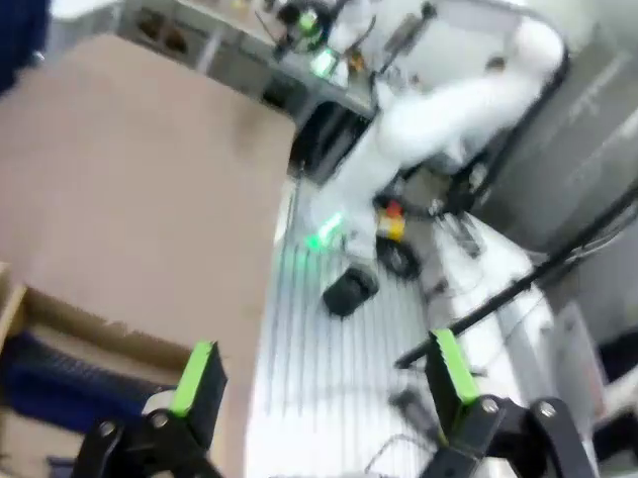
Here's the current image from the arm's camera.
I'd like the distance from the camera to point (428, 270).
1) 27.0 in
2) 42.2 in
2

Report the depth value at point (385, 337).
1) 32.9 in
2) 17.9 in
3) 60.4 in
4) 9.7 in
1

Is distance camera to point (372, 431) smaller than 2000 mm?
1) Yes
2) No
1

